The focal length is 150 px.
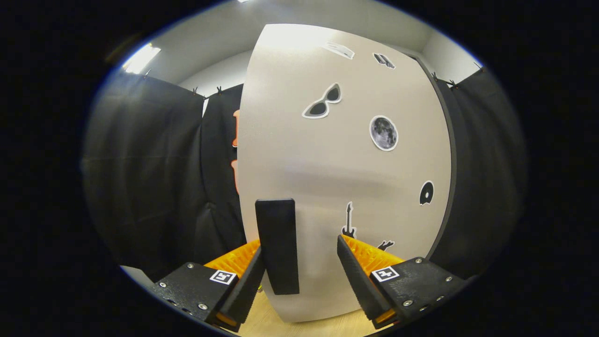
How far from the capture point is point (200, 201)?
3.026ft

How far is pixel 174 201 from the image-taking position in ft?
2.452

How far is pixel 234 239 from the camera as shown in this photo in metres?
0.973

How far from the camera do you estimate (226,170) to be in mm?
947

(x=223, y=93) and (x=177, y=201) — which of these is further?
(x=223, y=93)

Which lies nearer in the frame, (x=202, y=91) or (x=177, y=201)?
(x=177, y=201)

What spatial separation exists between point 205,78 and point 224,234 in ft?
5.332

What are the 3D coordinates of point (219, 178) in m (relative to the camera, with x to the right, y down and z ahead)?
(-0.582, 0.026, 0.957)

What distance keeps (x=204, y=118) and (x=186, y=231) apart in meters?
1.024

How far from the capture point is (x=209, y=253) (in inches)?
33.89

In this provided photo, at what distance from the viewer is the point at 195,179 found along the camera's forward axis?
36.02 inches

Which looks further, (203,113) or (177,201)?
(203,113)

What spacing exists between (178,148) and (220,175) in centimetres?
41.4

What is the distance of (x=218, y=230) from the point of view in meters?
0.957

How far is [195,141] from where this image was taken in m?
0.947

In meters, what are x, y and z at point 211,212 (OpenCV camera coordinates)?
(-0.678, 0.322, 0.960)

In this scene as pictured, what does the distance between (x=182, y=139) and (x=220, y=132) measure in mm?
316
